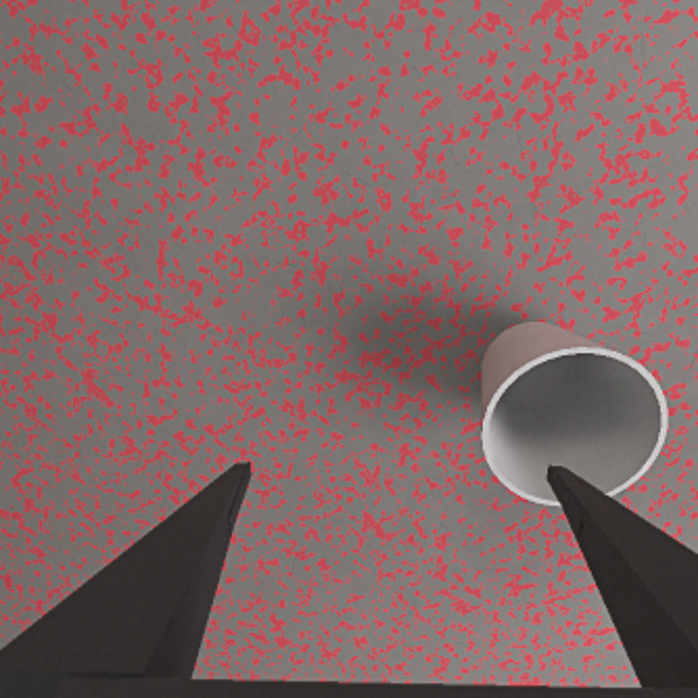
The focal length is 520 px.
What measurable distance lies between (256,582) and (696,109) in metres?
0.433

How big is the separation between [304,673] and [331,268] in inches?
14.02

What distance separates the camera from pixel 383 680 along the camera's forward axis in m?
0.444

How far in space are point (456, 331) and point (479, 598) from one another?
223 mm

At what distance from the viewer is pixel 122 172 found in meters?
0.320

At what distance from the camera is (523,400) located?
1.129ft

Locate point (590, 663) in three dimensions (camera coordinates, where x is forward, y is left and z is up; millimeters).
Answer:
(420, -199, -259)

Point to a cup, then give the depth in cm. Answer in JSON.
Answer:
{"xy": [567, 412], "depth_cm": 32.8}

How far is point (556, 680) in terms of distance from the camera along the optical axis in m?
0.429

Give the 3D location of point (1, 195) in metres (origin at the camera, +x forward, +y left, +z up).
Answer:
(0.331, 0.215, 0.094)

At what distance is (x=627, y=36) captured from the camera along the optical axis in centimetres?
27.7

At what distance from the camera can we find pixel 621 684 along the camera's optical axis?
0.425 meters

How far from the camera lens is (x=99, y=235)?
334mm

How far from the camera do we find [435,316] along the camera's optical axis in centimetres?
33.4
